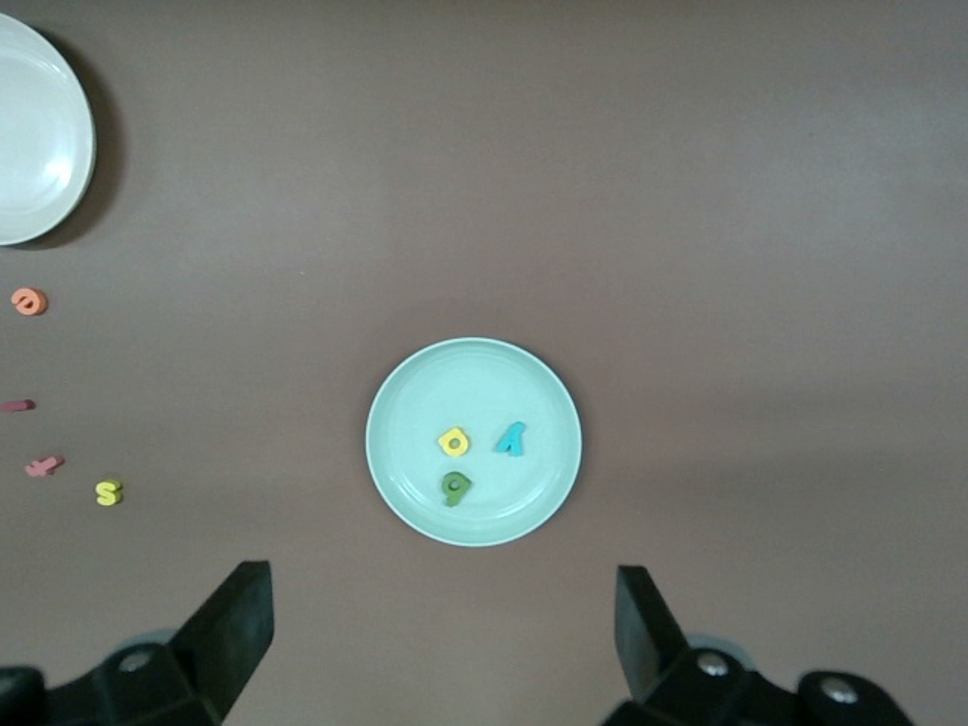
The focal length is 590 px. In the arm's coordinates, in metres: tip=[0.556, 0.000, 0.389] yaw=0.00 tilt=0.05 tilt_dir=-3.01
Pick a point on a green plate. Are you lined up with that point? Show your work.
Green plate: at (475, 384)
Spot straight below the gripper: (493, 378)
Gap right in the image ≈ -0.017 m
Gap up in the image ≈ -0.007 m
Image right, in the arm's axes = (cos(yaw), sin(yaw)) = (cos(0.00), sin(0.00)) = (1.000, 0.000)
Image up, in the arm's axes = (-sin(yaw), cos(yaw)) = (0.000, 1.000)
Move = gap right * image right + gap up * image up = -0.017 * (1.000, 0.000) + (-0.007) * (0.000, 1.000) = (-0.017, -0.007) m
New position = tip + move = (0.556, 0.000) + (-0.017, -0.007) = (0.539, -0.007) m
Length of the move = sqrt((-0.017)^2 + (-0.007)^2) = 0.018 m
Lined up (within 0.02 m)? 0.018 < 0.02, so yes
